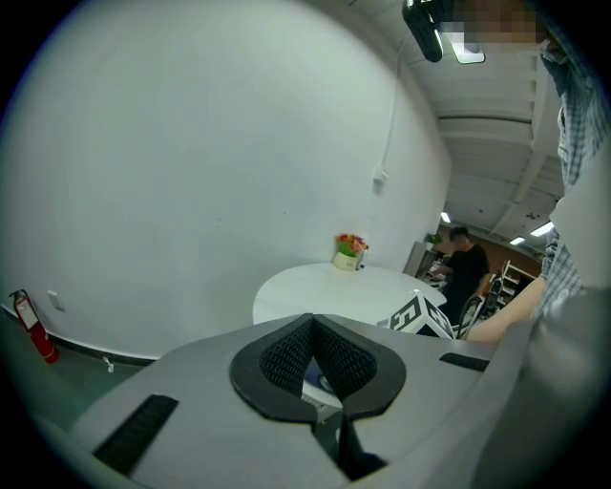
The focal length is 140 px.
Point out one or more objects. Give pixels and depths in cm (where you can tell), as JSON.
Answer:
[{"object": "person", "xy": [466, 273]}, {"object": "table", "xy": [334, 291], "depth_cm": 51.4}]

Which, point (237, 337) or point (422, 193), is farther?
point (422, 193)

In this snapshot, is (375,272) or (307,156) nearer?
(307,156)

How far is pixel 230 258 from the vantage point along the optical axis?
0.53m

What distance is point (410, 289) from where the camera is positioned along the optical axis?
0.71m

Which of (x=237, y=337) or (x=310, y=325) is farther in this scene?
(x=310, y=325)

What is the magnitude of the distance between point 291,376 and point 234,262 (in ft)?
1.79

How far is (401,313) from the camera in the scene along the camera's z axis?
6.47 inches

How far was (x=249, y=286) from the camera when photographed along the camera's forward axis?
60.1 cm

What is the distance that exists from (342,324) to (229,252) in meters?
0.54

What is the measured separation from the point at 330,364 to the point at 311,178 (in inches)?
24.87

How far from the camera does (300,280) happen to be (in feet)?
1.74

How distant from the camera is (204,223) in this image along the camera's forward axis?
445 millimetres

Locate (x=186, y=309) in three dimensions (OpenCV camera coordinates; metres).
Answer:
(-0.524, 0.285, 0.483)

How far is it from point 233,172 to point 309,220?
1.217 feet

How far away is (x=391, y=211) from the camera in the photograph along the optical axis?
0.96 metres

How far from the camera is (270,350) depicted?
0.206 ft

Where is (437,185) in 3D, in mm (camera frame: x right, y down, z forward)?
(1601, -721, 1347)
